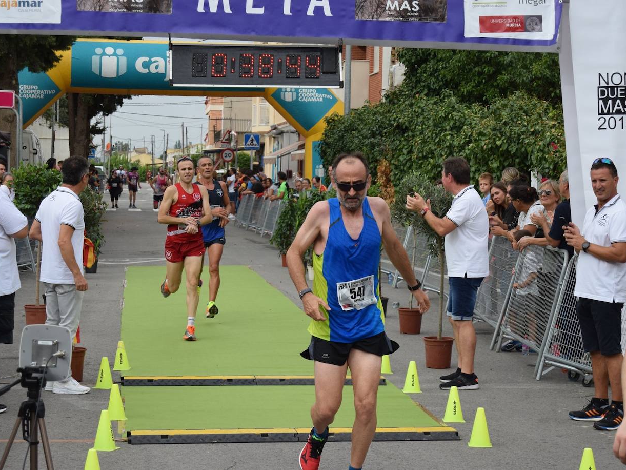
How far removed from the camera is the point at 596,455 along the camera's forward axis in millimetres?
6271

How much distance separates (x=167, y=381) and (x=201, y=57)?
3.92m

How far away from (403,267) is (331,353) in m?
0.77

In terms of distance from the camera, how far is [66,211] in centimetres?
757

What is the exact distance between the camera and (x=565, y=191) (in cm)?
900

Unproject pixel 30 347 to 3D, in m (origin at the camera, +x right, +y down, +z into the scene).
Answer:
(-1.39, 0.55, 4.55)

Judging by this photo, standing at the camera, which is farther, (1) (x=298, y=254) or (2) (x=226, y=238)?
(2) (x=226, y=238)

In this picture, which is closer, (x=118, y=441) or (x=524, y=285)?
(x=118, y=441)

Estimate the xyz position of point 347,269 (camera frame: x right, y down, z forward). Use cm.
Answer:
(20, 20, 530)

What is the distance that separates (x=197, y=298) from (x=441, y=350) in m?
2.91

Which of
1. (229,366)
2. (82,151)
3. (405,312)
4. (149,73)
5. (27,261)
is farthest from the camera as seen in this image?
(82,151)

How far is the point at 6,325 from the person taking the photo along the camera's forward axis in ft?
23.2

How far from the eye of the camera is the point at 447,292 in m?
13.4

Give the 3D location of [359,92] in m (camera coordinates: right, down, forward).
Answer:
(2.04, -6.21, 40.43)

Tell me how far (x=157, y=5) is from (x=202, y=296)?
6350 millimetres

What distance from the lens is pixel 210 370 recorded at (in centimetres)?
890

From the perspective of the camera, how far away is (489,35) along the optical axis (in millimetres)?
8984

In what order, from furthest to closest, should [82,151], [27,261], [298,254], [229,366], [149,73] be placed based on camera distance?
1. [82,151]
2. [149,73]
3. [27,261]
4. [229,366]
5. [298,254]

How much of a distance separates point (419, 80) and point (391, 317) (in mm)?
14446

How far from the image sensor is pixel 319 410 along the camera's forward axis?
5.29 meters

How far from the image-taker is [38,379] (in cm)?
440

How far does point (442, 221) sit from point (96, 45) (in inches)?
802

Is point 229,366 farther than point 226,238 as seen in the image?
No
